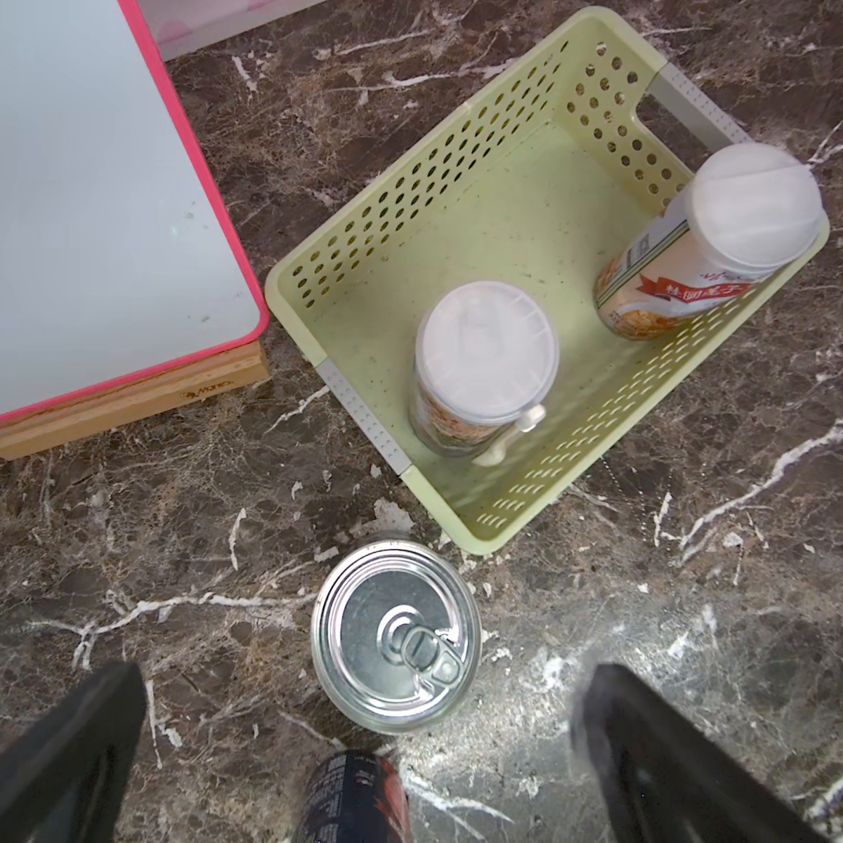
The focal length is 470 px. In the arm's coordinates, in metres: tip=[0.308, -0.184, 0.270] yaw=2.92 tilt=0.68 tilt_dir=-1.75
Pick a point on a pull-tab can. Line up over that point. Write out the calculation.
Pull-tab can: at (394, 645)
Going straight down, the gripper lands at: (373, 591)
Error right in the image ≈ 0.011 m
Error up in the image ≈ -0.025 m
Image right, in the arm's axes = (cos(yaw), sin(yaw)) = (cos(2.92), sin(2.92)) = (-0.976, 0.220)
Image up, in the arm's axes = (-sin(yaw), cos(yaw)) = (-0.220, -0.976)
Move = error right × image right + error up × image up = 0.011 × (-0.976, 0.220) + (-0.025) × (-0.220, -0.976) = (-0.005, 0.027) m
Goal = tip + move = (0.308, -0.184) + (-0.005, 0.027) = (0.303, -0.157) m
Length of the move = √((-0.005)² + 0.027²) = 0.027 m
Lined up before moving (within 0.02 m)? 0.027 ≥ 0.02, so no
